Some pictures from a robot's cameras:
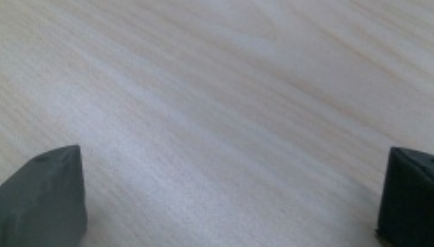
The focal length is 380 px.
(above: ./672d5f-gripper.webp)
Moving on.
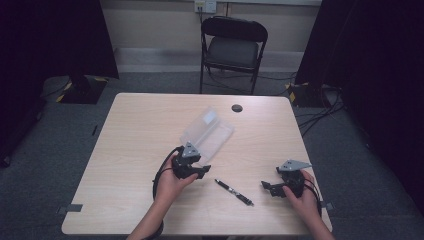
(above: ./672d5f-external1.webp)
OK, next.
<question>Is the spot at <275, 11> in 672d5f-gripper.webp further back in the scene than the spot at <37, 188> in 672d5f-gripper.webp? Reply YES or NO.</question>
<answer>YES</answer>
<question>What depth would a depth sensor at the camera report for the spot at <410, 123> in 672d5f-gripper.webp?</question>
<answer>12.2 centimeters</answer>
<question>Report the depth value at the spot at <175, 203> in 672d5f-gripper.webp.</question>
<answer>10.4 centimeters</answer>
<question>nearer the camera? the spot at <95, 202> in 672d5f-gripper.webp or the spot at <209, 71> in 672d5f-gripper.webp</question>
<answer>The spot at <95, 202> in 672d5f-gripper.webp</answer>
